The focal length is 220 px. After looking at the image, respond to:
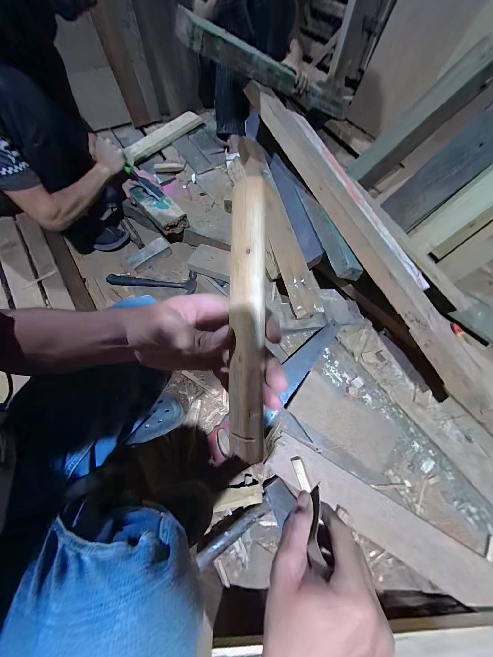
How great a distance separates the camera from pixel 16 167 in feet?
1.926

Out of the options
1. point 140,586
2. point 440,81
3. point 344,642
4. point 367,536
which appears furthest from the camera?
point 440,81

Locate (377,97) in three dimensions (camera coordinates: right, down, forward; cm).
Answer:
(59.9, -106.1, 101.9)

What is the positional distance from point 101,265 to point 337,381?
3.322ft

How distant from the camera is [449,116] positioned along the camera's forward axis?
78.1 centimetres

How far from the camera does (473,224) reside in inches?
29.81

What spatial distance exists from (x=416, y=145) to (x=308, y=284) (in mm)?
701

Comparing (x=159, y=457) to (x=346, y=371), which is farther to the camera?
(x=346, y=371)

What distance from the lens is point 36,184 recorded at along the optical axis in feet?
2.071

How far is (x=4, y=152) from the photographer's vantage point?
22.24 inches

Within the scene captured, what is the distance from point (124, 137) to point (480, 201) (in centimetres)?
178.1

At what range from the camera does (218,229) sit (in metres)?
0.881

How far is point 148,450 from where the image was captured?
24.63 inches

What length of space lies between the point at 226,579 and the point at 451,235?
125.1cm

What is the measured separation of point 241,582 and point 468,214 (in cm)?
127.6

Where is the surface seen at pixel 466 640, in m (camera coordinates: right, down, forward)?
(0.435, 0.616, 0.438)

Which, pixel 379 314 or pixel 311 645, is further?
pixel 379 314

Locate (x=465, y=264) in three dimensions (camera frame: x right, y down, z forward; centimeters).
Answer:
(78.7, -22.9, 79.8)

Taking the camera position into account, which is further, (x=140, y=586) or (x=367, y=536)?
(x=367, y=536)

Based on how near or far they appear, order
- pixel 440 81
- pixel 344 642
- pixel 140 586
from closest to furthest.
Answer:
pixel 344 642 < pixel 140 586 < pixel 440 81

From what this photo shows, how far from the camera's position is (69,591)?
173 millimetres

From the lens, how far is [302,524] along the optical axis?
0.654 ft

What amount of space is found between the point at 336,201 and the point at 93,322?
0.740m
